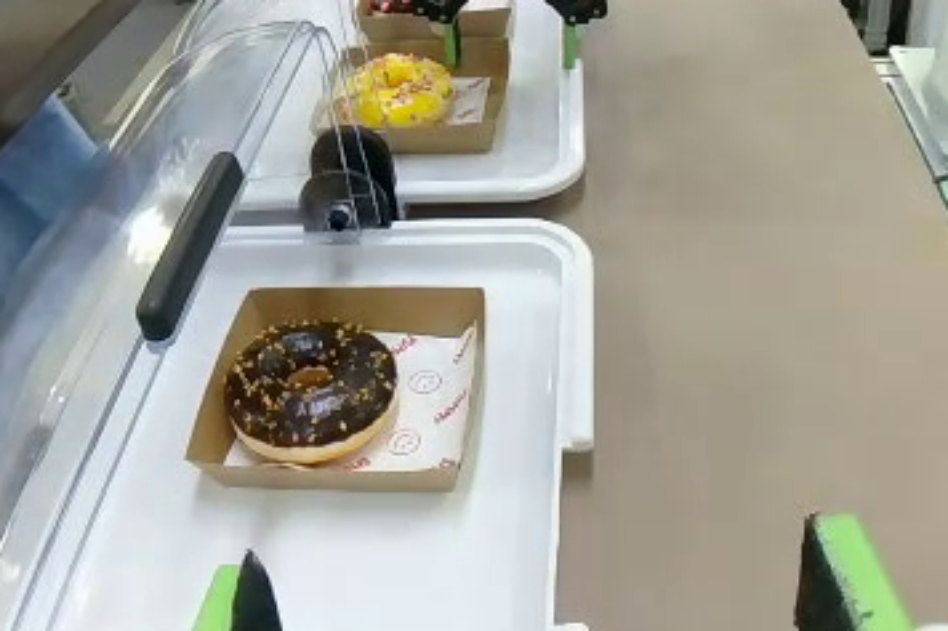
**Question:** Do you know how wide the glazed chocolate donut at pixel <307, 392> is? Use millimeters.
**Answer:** 89 millimeters

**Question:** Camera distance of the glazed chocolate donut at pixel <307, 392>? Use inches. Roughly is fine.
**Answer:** 20 inches

